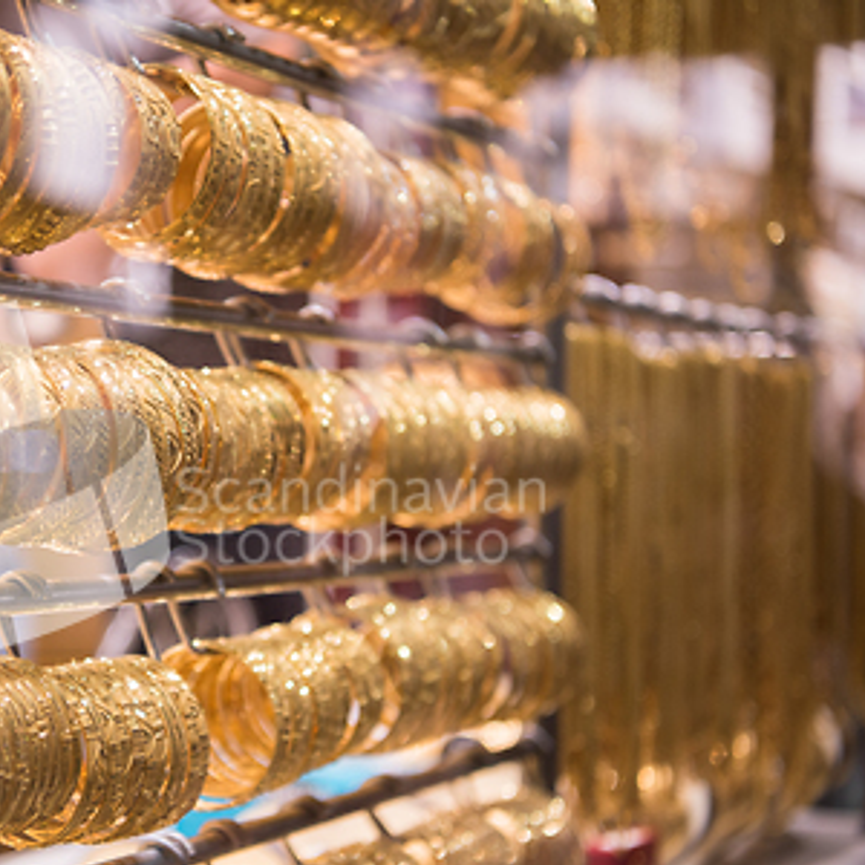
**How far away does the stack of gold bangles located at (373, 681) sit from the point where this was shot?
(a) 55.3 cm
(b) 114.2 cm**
b

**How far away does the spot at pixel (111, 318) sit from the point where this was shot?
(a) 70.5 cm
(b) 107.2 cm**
b

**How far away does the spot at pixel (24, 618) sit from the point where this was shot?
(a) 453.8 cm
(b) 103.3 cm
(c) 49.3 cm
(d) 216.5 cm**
b

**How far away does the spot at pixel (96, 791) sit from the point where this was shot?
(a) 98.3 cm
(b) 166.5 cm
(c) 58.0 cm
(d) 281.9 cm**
a

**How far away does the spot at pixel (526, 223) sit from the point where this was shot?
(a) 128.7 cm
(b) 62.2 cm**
a

